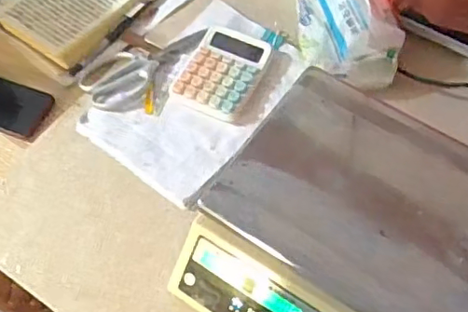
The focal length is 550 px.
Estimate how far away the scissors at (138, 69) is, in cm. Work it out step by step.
Opposite edges: (88, 85), (196, 46)
Actual span across the view ≈ 16.8 cm
Span in the image = sqrt((196 - 88)^2 + (85 - 46)^2) = 115 px
Distance = focal length * actual span / span in the image = 550 * 16.8 / 115 = 80.3 cm
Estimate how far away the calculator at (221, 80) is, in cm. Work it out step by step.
Opposite edges: (247, 35), (198, 110)
Actual span across the view ≈ 12.7 cm
Span in the image = sqrt((247 - 198)^2 + (110 - 35)^2) = 90 px
Distance = focal length * actual span / span in the image = 550 * 12.7 / 90 = 77.6 cm
